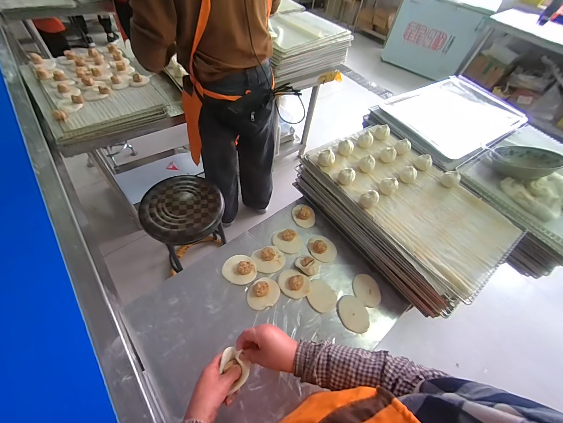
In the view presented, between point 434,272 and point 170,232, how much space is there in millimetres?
854

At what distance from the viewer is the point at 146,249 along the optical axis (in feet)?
4.943

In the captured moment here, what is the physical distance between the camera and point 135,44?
2.418 feet

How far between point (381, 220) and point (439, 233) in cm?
17.5

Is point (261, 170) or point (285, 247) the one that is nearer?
point (285, 247)

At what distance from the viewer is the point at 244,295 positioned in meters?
0.672

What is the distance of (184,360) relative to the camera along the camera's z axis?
0.580m

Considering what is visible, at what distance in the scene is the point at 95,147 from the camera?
0.985 metres

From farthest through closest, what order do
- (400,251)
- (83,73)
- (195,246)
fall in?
1. (195,246)
2. (83,73)
3. (400,251)

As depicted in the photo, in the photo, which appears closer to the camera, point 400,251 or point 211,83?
point 400,251

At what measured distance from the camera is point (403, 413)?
0.236 meters

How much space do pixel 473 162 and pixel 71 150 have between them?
155.0 cm

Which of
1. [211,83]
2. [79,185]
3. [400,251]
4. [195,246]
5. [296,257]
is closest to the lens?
[400,251]

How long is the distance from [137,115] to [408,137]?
1109 mm

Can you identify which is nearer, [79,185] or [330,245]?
[330,245]

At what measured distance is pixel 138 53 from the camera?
75.8 cm

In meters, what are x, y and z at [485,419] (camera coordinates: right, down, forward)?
(0.168, 0.171, 0.201)

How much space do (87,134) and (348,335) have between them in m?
1.136

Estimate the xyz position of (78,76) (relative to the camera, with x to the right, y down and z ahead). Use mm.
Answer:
(-898, -595, 1079)

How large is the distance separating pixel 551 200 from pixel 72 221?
155.4 cm

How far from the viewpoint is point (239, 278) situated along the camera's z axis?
0.692 m

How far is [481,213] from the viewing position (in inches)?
30.95

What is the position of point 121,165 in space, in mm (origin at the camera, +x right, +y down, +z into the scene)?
(-1229, -355, 1870)
